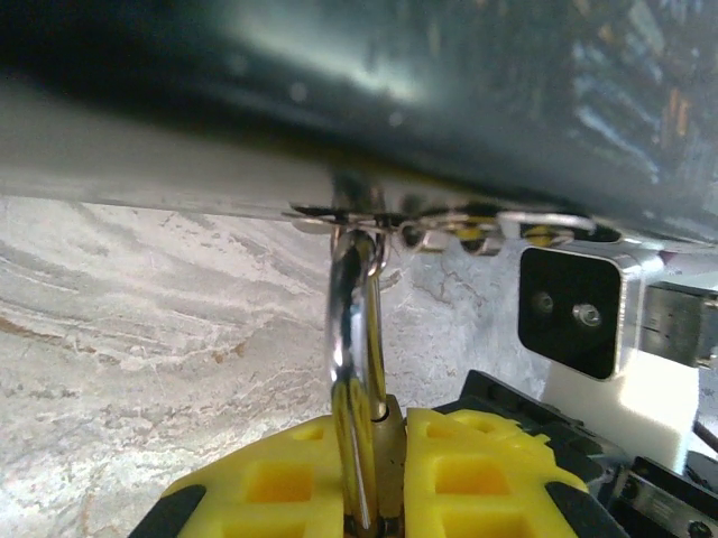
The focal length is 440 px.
1. I'd like the distance from the camera to the brass padlock located at (392, 448). No need to be exact.
Somewhere near 77 millimetres.
2. I'd like the distance from the camera to the point at (24, 350). No need to be exact.
Somewhere near 94 millimetres.
3. I'd like the distance from the camera to the point at (394, 519). No need to be exact.
Somewhere near 72 millimetres.
4. I'd like the distance from the camera to the point at (184, 328). No need to be exact.
Somewhere near 123 millimetres.
5. I'd like the distance from the camera to the point at (661, 446). No need to be exact.
Somewhere near 141 millimetres.
6. I'd like the distance from the camera to the point at (385, 458). No need to be exact.
Somewhere near 76 millimetres.
